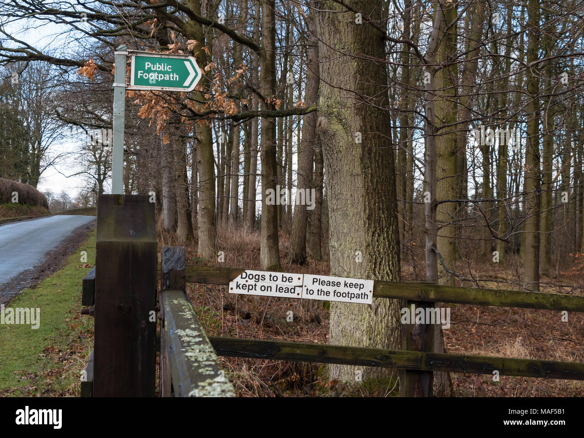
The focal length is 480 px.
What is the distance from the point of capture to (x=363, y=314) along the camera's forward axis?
4948 millimetres

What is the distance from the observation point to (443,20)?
17.6 feet

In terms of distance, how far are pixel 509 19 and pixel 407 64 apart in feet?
29.1

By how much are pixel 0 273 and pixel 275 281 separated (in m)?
9.16

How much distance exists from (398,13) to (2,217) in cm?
2729

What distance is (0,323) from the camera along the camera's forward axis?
24.1 ft

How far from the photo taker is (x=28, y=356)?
6.09m

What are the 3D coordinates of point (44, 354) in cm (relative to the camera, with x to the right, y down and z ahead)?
(-323, 177, 623)

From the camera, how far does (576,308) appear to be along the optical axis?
165 inches

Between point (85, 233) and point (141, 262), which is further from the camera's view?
point (85, 233)

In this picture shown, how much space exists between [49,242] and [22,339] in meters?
10.9

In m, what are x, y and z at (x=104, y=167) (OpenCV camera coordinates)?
(-11.57, -3.17, 29.41)

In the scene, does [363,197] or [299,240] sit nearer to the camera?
[363,197]

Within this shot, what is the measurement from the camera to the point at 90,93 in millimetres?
14862

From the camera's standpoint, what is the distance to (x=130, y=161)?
1845 centimetres

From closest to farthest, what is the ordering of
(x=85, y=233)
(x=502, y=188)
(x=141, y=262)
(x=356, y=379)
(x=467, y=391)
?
(x=141, y=262), (x=356, y=379), (x=467, y=391), (x=502, y=188), (x=85, y=233)

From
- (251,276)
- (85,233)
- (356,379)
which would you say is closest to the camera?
(251,276)

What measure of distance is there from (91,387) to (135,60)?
247 centimetres

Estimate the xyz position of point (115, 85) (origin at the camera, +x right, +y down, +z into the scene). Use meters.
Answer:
(-1.37, -1.03, 3.69)

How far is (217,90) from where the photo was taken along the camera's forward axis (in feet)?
27.6

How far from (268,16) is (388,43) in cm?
328

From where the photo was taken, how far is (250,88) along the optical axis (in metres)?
10.7

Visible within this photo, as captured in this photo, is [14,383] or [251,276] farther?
[14,383]
